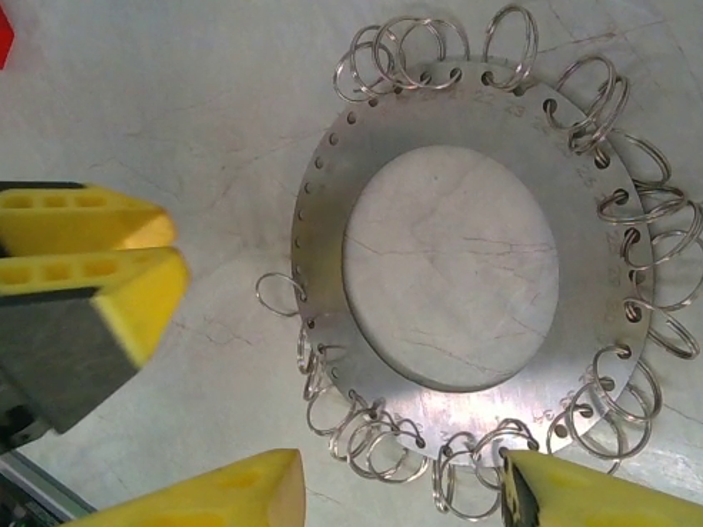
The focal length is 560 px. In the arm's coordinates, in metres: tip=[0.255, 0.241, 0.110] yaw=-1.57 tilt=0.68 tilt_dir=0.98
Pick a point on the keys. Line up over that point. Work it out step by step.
Keys: at (657, 252)
Going straight down, the gripper lands at: (578, 352)
Error right in the image ≈ 0.022 m
Error up in the image ≈ 0.032 m
Image right, in the arm's axes = (cos(yaw), sin(yaw)) = (cos(-1.57), sin(-1.57)) = (0.001, -1.000)
Image up, in the arm's axes = (-sin(yaw), cos(yaw)) = (1.000, 0.001)
Move = error right * image right + error up * image up = 0.022 * (0.001, -1.000) + 0.032 * (1.000, 0.001) = (0.032, -0.022) m
New position = tip + move = (0.255, 0.241) + (0.032, -0.022) = (0.287, 0.219) m
Length of the move = sqrt(0.032^2 + (-0.022)^2) = 0.039 m
Lined up to begin with (within 0.02 m)? 0.039 >= 0.02, so no
